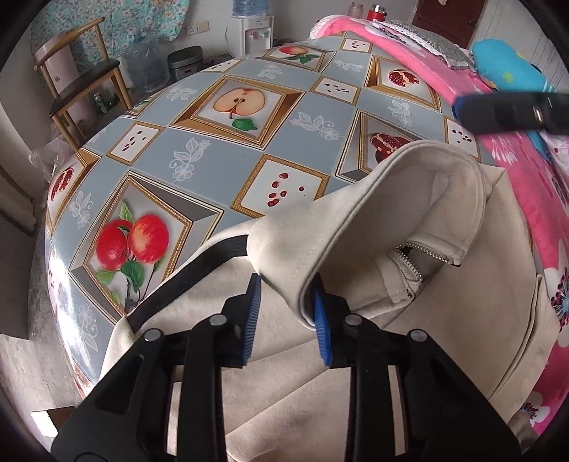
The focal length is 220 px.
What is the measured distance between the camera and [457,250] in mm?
113

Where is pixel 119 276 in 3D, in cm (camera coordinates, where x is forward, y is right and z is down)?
(14.5, -14.4, 4.3)

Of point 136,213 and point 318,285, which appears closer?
point 318,285

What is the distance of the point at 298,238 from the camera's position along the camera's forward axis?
4.40 inches

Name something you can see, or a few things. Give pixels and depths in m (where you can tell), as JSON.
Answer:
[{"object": "pink floral blanket", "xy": [526, 167]}, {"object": "fruit-patterned blue-grey tablecloth", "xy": [228, 142], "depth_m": 0.212}]

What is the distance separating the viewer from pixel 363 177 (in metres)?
0.20

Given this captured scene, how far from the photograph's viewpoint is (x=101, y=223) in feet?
0.54

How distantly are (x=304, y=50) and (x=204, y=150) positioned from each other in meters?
0.33

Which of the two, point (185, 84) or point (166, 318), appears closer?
point (166, 318)

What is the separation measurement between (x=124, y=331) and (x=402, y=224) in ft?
0.70

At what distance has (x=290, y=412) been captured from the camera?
0.306ft

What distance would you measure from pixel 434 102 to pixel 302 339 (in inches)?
15.21

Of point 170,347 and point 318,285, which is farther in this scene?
point 318,285

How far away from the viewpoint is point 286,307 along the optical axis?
0.14 meters

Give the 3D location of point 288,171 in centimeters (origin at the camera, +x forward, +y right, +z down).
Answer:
(19.9, 0.3, -5.1)

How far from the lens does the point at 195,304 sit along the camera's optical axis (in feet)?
0.45

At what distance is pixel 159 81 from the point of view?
104.1 centimetres

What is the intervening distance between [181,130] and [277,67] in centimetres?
20.0
